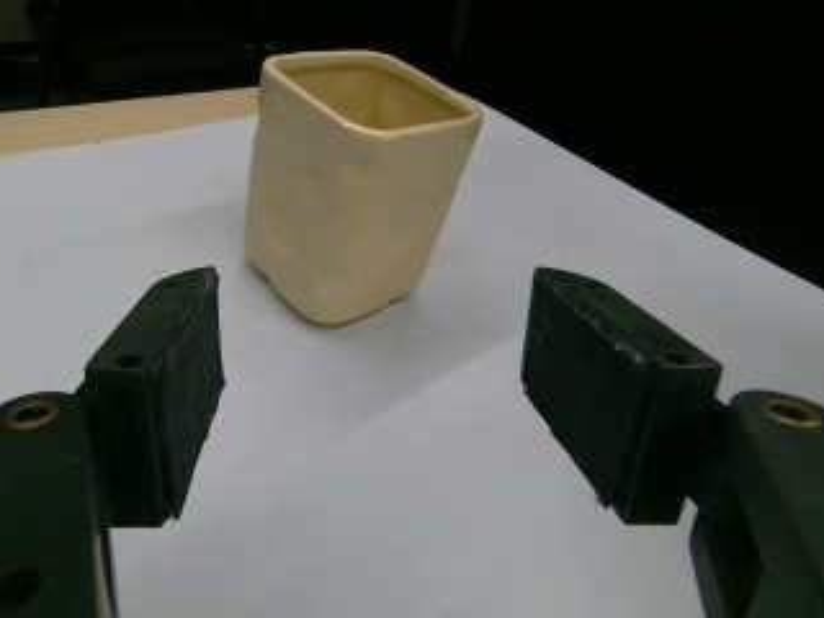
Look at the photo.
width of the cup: 3.8in.
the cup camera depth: 8.5in.
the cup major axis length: 5.4in.
